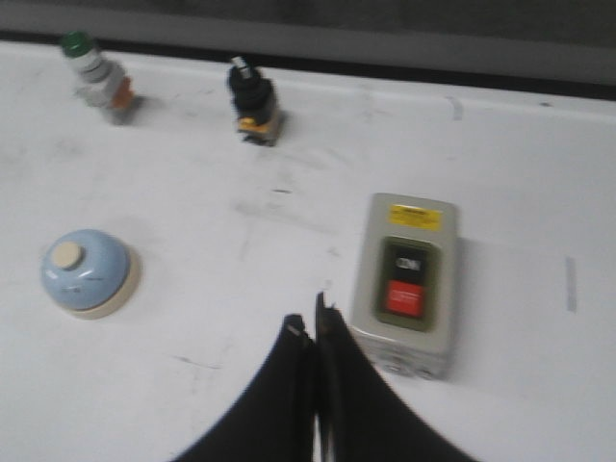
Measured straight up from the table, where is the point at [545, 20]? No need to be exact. Roughly 8 cm
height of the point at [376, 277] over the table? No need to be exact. Roughly 5 cm
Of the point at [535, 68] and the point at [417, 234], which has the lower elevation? The point at [535, 68]
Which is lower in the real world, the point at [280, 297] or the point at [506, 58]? The point at [280, 297]
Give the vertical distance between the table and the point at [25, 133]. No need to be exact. Roughly 0 cm
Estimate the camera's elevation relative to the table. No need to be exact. Roughly 31 cm
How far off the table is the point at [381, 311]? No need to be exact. Roughly 5 cm
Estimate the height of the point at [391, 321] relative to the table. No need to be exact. Roughly 5 cm
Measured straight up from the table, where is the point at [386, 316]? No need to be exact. Roughly 5 cm
